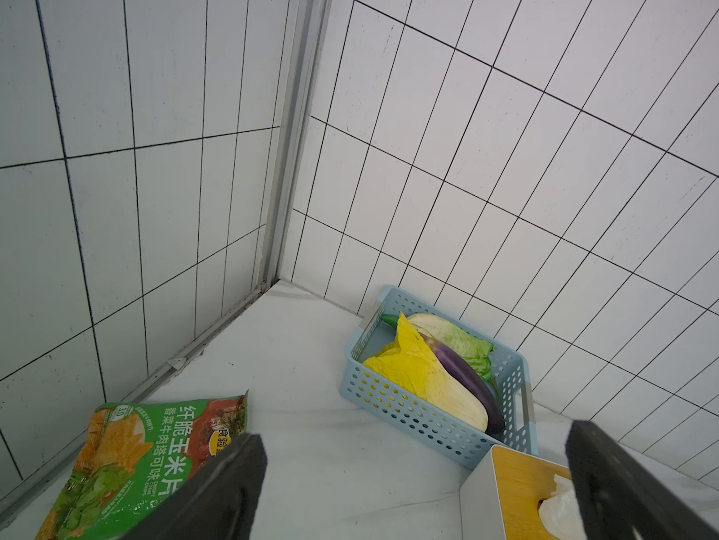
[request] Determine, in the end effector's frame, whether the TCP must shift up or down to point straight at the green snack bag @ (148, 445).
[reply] Down.
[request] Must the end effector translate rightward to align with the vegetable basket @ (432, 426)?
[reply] Yes.
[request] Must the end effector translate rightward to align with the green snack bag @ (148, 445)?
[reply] No.
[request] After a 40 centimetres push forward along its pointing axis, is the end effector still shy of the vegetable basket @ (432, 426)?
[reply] No.
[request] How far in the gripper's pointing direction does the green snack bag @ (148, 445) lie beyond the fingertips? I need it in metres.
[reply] Around 0.131 metres.
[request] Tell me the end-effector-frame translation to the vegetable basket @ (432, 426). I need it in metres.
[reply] Right: 0.048 metres, down: 0.283 metres and forward: 0.224 metres.
